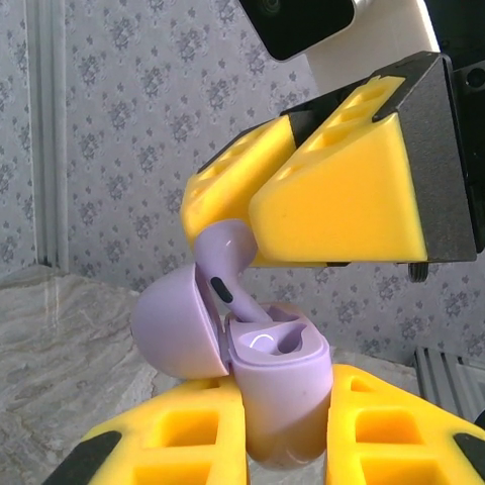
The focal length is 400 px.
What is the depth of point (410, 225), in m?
0.092
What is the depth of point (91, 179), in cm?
73.8
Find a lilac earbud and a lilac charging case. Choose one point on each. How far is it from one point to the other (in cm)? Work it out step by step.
Lilac earbud: at (226, 247), depth ≈ 9.1 cm
Lilac charging case: at (278, 359), depth ≈ 7.7 cm
Gap in the image plane ≈ 2.5 cm
Depth gap = 9.1 − 7.7 = 1.4 cm
Straight-line distance = √(gap in the image plane² + depth gap²) = √(2.5² + 1.4²) = 2.9 cm
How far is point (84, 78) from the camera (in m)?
0.679
